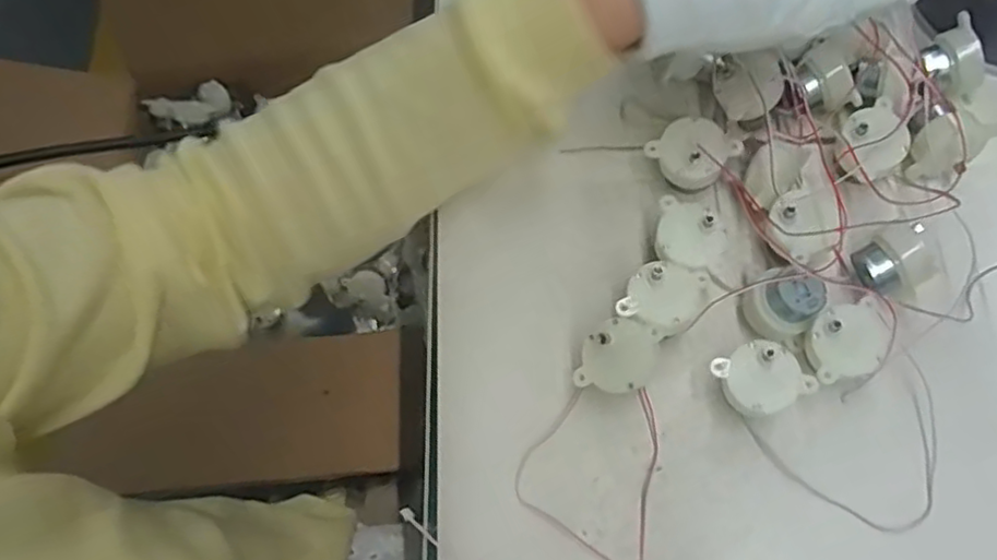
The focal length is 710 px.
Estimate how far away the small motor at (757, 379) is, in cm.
31.1
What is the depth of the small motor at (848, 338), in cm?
31.4
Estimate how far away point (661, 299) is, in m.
0.311
